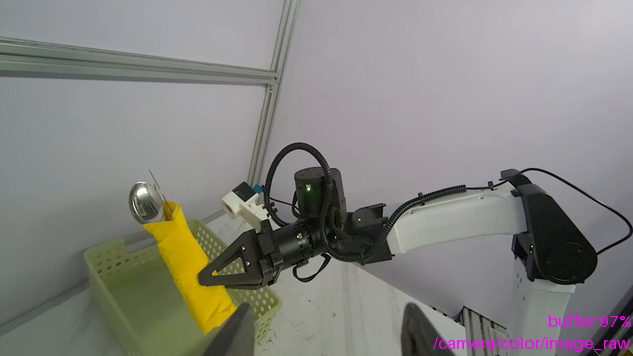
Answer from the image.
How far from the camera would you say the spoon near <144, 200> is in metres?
Roughly 0.387 meters.
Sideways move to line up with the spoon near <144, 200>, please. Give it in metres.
Left: 0.250 meters.
